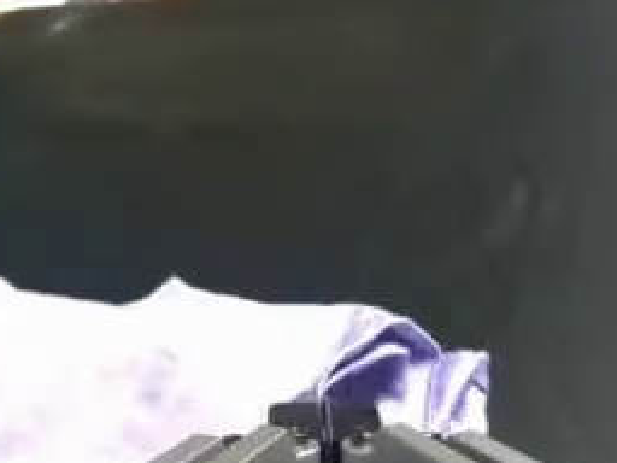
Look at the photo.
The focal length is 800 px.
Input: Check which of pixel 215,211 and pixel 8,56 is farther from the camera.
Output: pixel 8,56
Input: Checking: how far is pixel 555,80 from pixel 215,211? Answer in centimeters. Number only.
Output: 19.0
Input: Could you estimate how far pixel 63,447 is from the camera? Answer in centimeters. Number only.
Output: 26.0
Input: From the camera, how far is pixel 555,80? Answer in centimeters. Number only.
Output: 41.9
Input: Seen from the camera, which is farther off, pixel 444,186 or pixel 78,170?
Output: pixel 78,170
